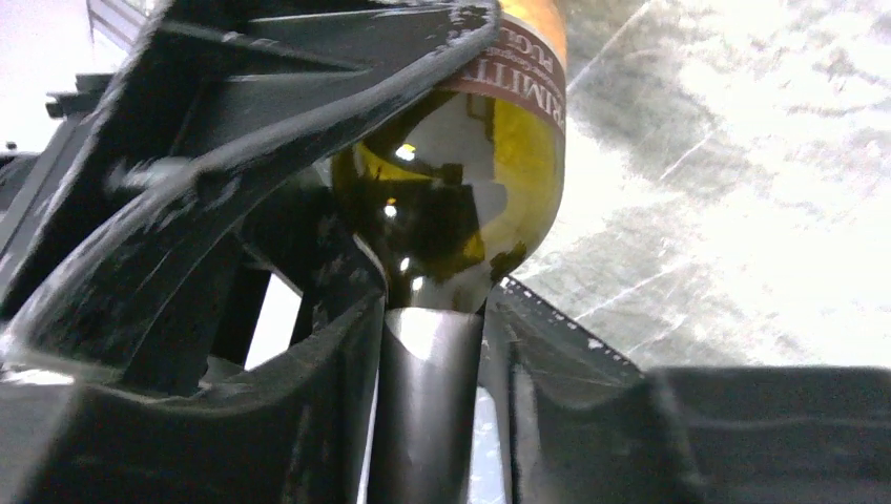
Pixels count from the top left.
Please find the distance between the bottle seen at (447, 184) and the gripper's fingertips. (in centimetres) 5.2 cm
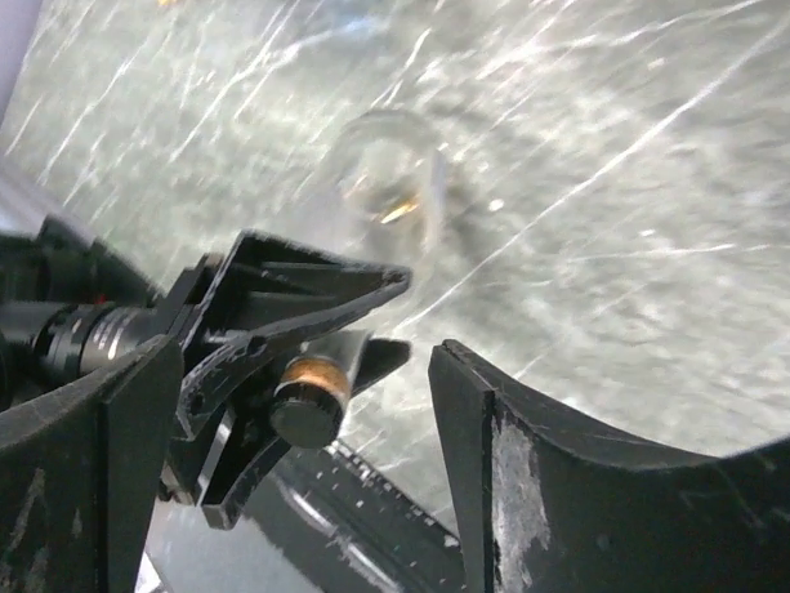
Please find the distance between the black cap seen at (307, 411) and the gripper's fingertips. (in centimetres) 7.1 cm
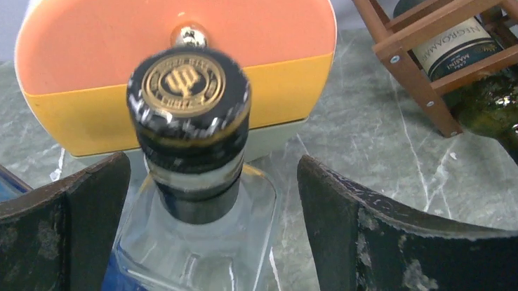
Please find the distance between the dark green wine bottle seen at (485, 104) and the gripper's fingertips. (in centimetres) 32.4 cm
